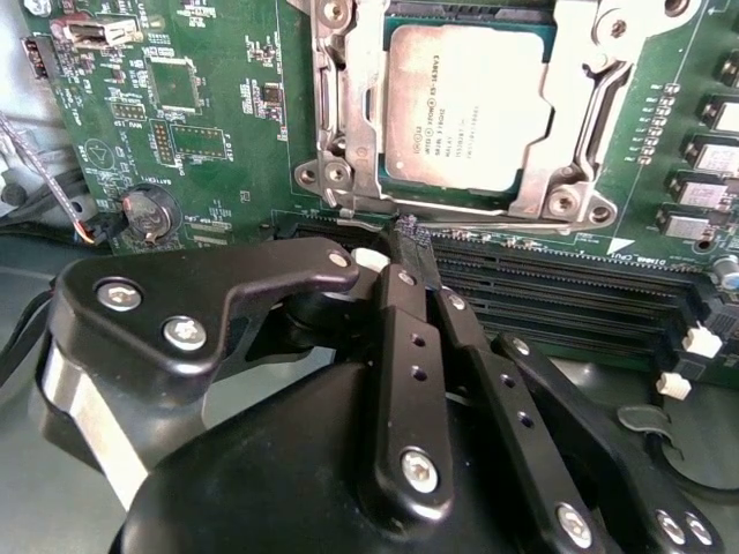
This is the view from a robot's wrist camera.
How far off is the surface at column 271, row 122 from whoever took this picture? Give it in centimeters.
14.8
Which object lies further away from the lens, the surface at column 353, row 499 or the surface at column 492, row 262?
surface at column 492, row 262
whats closer to the camera the surface at column 519, row 471 or the surface at column 296, row 35
surface at column 519, row 471
